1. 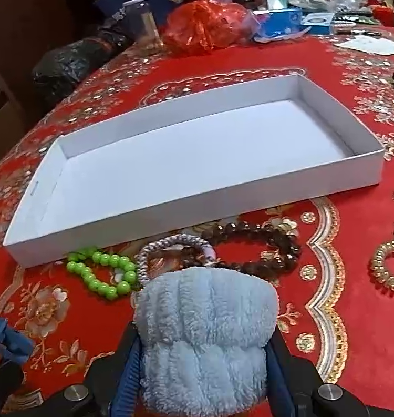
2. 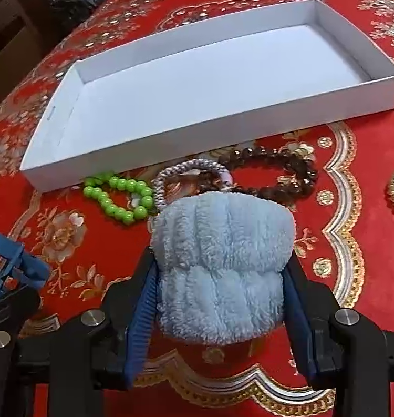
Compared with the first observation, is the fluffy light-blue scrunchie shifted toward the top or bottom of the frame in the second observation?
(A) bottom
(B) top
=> B
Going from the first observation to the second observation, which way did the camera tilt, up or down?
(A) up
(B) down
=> B
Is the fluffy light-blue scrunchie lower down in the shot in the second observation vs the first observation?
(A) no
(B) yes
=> A
